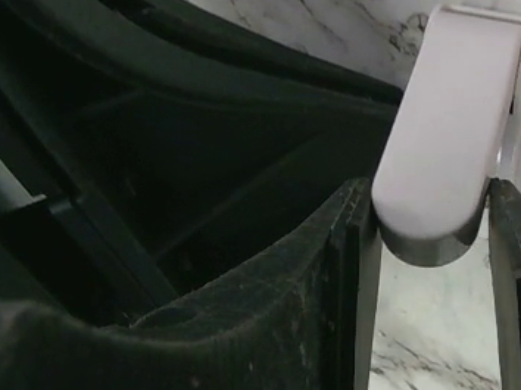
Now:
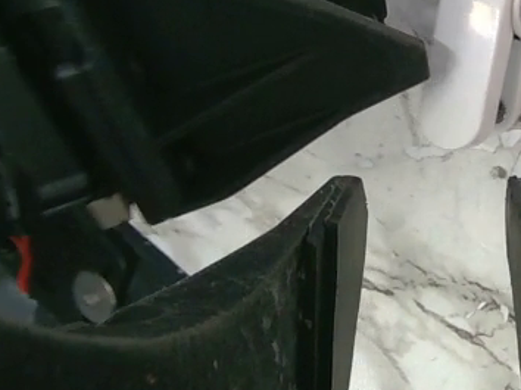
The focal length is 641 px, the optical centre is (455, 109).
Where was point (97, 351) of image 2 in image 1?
on the gripper
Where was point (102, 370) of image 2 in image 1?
on the gripper
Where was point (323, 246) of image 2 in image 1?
on the gripper
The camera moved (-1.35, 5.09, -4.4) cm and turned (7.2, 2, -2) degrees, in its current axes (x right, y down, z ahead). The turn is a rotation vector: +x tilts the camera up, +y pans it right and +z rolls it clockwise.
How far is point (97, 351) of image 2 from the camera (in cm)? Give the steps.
In image 1: it moves with the camera, so can't triangulate
Depth ≈ 4.3 cm
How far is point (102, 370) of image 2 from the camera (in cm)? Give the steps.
In image 1: it moves with the camera, so can't triangulate
Depth ≈ 4.5 cm
